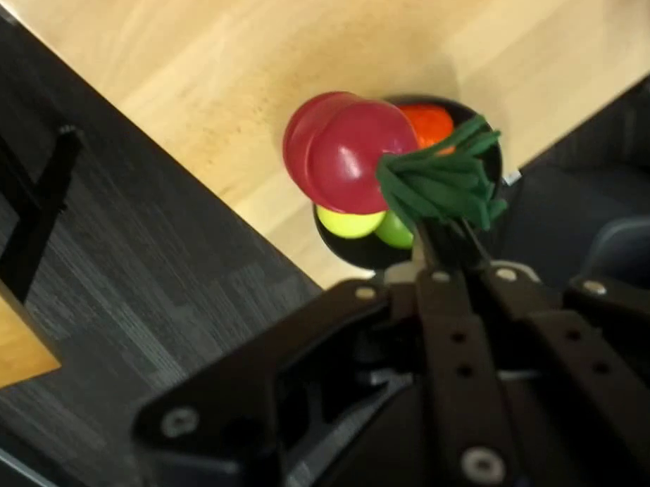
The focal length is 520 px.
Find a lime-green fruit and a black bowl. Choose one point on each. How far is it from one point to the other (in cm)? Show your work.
Lime-green fruit: at (348, 225), depth ≈ 42.5 cm
Black bowl: at (367, 253), depth ≈ 45.5 cm
Difference in the image plane ≈ 2.9 cm
Depth difference = 45.5 − 42.5 = 3.0 cm
Total distance = √(difference in the image plane² + depth difference²) = √(2.9² + 3.0²) = 4.2 cm
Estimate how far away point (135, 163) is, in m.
1.184
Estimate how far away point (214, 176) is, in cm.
44.6
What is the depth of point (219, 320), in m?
1.467
